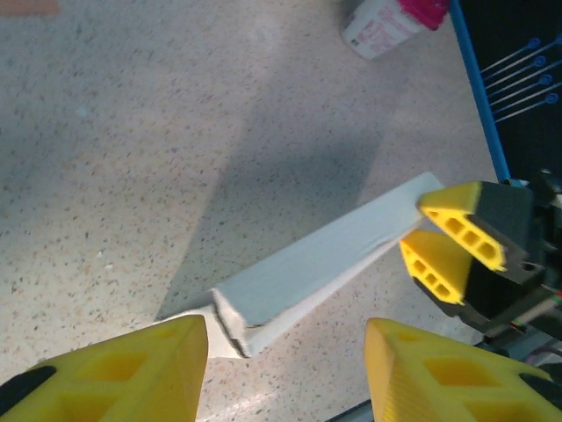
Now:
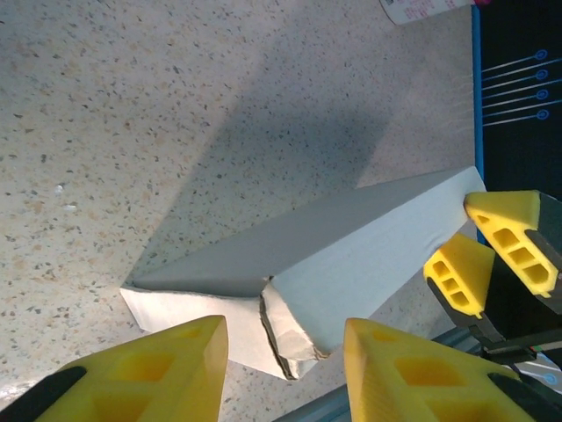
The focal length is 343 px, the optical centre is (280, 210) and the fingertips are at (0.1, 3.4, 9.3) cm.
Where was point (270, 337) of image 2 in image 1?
[225, 326]
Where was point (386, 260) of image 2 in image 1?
[321, 263]
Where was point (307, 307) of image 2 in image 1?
[243, 301]
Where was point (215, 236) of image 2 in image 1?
[225, 271]
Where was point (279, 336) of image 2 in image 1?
[230, 324]
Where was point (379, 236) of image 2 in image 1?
[314, 245]
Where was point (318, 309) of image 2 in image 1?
[252, 303]
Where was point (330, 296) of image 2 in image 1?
[264, 293]
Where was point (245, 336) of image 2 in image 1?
[213, 331]
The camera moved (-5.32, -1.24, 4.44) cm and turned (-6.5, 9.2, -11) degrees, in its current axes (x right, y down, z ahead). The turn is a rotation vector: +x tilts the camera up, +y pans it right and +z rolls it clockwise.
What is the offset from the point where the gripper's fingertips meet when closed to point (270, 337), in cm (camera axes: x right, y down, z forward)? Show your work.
In image 1: (225, 326)
Lens distortion: small
Without the rotation = (225, 326) rotated by (6.5, -9.2, 11) degrees = (151, 270)
Shift in x = 151 - 270 = -119 px
Pixels from centre = 151 - 280 = -129 px
Depth = (focal length * move right - pixels from centre * move ahead) / shift = (343 * (-5.32) - (-129) * 4.44) / (-119) = (-1824.76 - (-572.76)) / (-119) = -1252 / (-119) = 10.5 cm
Right of the camera = (x - centre x) * depth / focal length = (270 - 280) * 10.5 / 343 = -0.3 cm
Down from the camera = (y - centre y) * depth / focal length = (337 - 210) * 10.5 / 343 = 3.9 cm
From the fingertips = (right, down, depth) - fingertips = (-0.3, 3.9, 10.5) - (0.1, 3.4, 9.3) = (-0.4, 0.5, 1.2) cm
If I closed now, would that point be between the fingertips? maybe
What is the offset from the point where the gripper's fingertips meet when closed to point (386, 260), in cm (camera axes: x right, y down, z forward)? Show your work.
In image 1: (321, 263)
Lens distortion: small
Without the rotation = (321, 263) rotated by (6.5, -9.2, 11) degrees = (259, 225)
Shift in x = 259 - 386 = -127 px
Pixels from centre = 259 - 280 = -21 px
Depth = (focal length * move right - pixels from centre * move ahead) / shift = (343 * (-5.32) - (-21) * 4.44) / (-127) = (-1824.76 - (-93.24)) / (-127) = -1731.52 / (-127) = 13.6 cm
Right of the camera = (x - centre x) * depth / focal length = (386 - 280) * 13.6 / 343 = 4.2 cm
Down from the camera = (y - centre y) * depth / focal length = (260 - 210) * 13.6 / 343 = 2.0 cm
From the fingertips = (right, down, depth) - fingertips = (4.2, 2.0, 13.6) - (0.1, 3.4, 9.3) = (4.1, -1.4, 4.3) cm
If I closed now, would that point be between the fingertips? no
